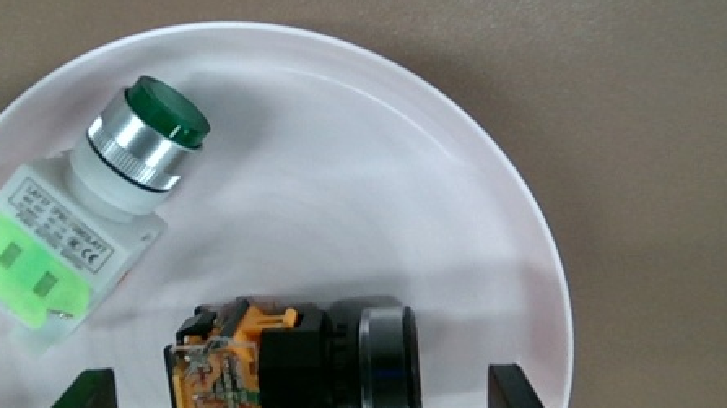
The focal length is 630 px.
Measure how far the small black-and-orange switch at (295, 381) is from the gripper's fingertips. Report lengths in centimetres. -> Measured at the fingertips, my distance to the small black-and-orange switch at (295, 381) is 0.2 centimetres.
